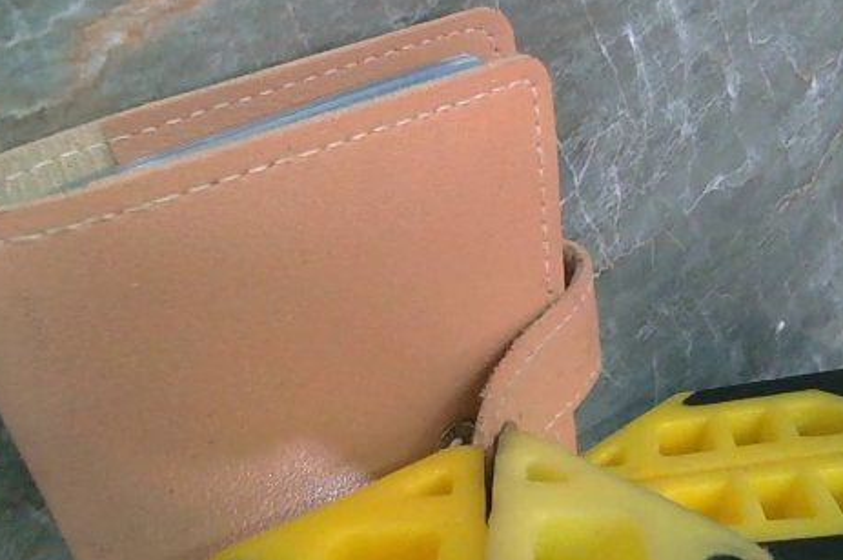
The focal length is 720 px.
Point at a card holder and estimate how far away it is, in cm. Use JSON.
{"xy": [217, 337], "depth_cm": 7.6}
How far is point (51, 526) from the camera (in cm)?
9.0
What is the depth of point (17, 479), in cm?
8.7
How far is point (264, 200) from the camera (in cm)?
7.5
